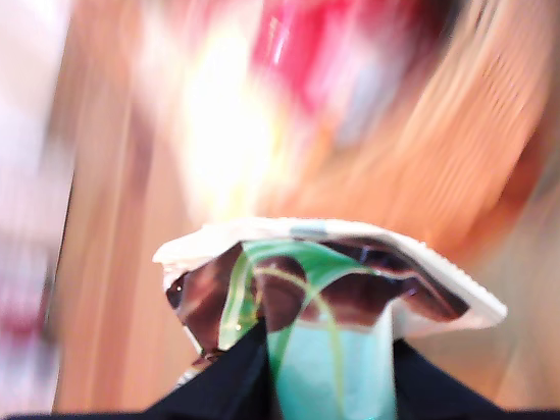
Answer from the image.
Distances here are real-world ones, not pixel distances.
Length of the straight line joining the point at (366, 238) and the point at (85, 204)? About 539 mm
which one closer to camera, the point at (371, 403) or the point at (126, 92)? The point at (371, 403)
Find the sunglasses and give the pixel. The camera can't see the sunglasses from here.
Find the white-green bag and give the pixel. (325, 299)
